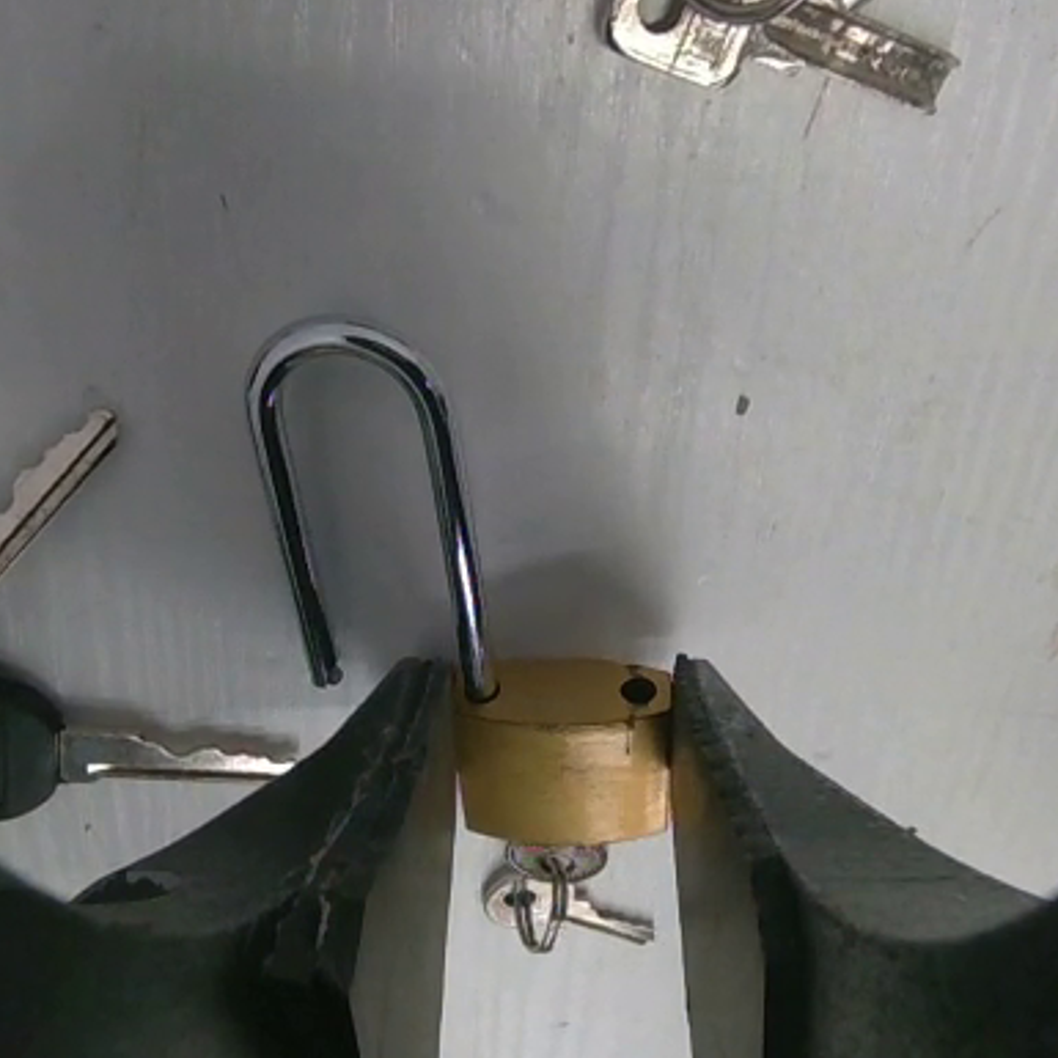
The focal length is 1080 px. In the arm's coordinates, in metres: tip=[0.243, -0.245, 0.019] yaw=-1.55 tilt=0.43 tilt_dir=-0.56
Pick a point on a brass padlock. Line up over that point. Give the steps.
Brass padlock: at (561, 737)
Going straight down, the gripper lands at: (568, 680)
Gap right in the picture ~ -0.004 m
Gap up in the picture ~ -0.001 m
Picture right, in the arm's axes = (cos(yaw), sin(yaw)) = (cos(-1.55), sin(-1.55)) = (0.021, -1.000)
Picture up, in the arm's axes = (-sin(yaw), cos(yaw)) = (1.000, 0.021)
Move = gap right * picture right + gap up * picture up = -0.004 * (0.021, -1.000) + (-0.001) * (1.000, 0.021) = (-0.001, 0.004) m
New position = tip + move = (0.243, -0.245) + (-0.001, 0.004) = (0.242, -0.241) m
Length of the move = sqrt((-0.001)**2 + 0.004**2) = 0.004 m
Lined up already (within 0.02 m)? 0.004 < 0.02, so yes
